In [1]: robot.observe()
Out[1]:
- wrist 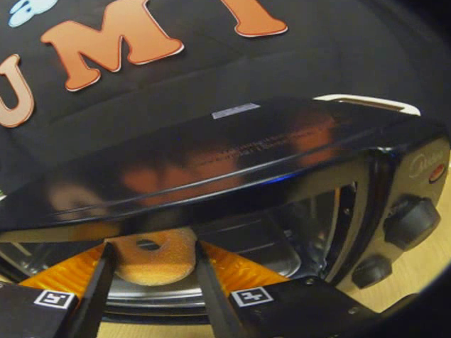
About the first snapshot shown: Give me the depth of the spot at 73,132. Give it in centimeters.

36.0cm.

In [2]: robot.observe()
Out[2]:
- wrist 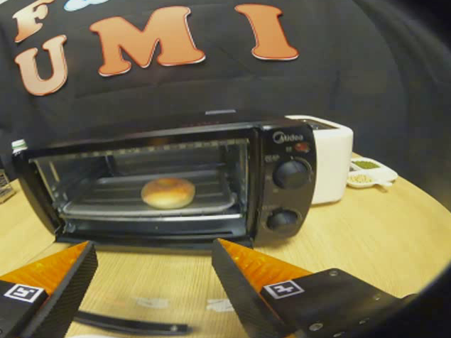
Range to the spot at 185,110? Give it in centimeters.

68.7cm.

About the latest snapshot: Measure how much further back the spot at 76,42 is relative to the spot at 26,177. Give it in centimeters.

17.3cm.

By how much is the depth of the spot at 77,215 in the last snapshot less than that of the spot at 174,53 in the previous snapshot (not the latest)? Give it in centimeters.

23.6cm.

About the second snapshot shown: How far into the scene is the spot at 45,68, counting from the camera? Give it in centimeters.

21.3cm.

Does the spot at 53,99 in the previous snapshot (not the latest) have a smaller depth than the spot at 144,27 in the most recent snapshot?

Yes.

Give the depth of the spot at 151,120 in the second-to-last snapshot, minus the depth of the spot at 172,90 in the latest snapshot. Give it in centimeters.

-10.7cm.

